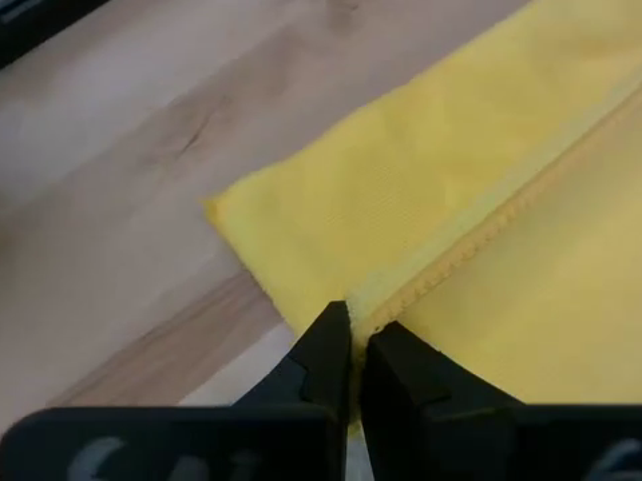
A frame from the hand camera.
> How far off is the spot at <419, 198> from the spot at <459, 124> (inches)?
1.6 inches.
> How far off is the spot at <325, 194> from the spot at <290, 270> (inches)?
1.5 inches.
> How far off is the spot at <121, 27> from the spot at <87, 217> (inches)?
4.8 inches.
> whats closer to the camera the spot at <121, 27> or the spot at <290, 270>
The spot at <290, 270>.
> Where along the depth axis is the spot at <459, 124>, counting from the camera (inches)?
7.9 inches.
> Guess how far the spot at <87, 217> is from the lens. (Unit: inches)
8.1 inches.
